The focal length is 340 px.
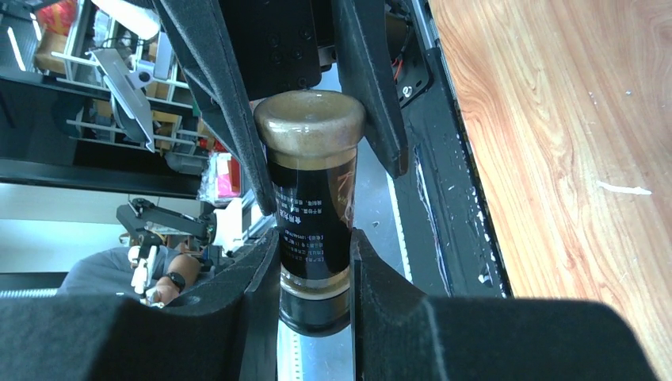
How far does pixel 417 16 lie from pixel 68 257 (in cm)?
476.2

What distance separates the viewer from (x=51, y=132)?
404.3cm

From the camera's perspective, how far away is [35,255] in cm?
373.4

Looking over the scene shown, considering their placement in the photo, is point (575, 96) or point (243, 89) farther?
point (575, 96)

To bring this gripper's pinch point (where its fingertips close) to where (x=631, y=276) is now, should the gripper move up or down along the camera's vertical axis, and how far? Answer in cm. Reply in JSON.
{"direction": "down", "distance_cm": 4.4}

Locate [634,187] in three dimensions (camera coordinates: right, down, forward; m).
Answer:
(0.222, -0.001, 0.248)

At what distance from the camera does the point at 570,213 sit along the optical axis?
0.281 meters

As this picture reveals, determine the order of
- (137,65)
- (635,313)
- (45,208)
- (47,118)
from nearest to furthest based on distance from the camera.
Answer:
(635,313) < (137,65) < (45,208) < (47,118)

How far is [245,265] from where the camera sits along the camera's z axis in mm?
98

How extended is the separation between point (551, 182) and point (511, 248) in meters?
0.070

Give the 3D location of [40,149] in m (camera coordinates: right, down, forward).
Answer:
(-3.471, -0.463, 4.009)

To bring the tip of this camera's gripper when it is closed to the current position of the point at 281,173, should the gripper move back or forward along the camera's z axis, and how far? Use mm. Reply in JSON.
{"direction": "back", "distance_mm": 33}

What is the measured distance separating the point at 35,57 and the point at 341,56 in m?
5.021

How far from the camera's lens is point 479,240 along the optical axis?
0.354 meters

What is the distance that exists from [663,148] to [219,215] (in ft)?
3.345

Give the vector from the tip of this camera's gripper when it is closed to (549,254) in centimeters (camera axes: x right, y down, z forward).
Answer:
(19.4, 3.7, 14.3)

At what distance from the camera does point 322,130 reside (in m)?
0.106

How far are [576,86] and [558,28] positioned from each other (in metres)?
0.062

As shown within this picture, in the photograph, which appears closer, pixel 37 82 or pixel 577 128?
pixel 577 128

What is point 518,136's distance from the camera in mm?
329

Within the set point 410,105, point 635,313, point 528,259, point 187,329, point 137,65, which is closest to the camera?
point 187,329

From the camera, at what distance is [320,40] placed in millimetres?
151

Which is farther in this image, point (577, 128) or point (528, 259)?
point (528, 259)

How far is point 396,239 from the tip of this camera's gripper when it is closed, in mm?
329

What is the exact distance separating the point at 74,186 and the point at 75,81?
1205 millimetres

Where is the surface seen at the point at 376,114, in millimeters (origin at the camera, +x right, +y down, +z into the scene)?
(14, -24, 110)

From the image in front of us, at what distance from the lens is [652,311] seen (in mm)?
232
